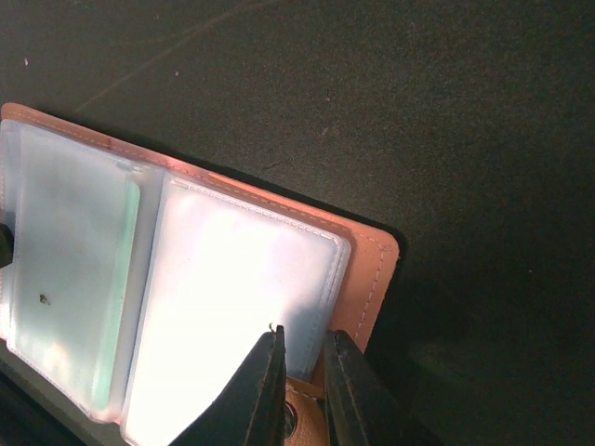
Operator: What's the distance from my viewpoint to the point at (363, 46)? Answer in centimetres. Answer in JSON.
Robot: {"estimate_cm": 9.0}
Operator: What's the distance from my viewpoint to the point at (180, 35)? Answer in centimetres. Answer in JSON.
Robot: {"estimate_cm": 11.2}
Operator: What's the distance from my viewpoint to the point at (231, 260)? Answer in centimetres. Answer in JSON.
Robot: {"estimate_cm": 11.2}
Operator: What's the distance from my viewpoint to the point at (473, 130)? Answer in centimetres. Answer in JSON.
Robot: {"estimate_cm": 8.2}
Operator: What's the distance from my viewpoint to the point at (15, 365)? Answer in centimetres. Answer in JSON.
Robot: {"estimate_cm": 17.6}
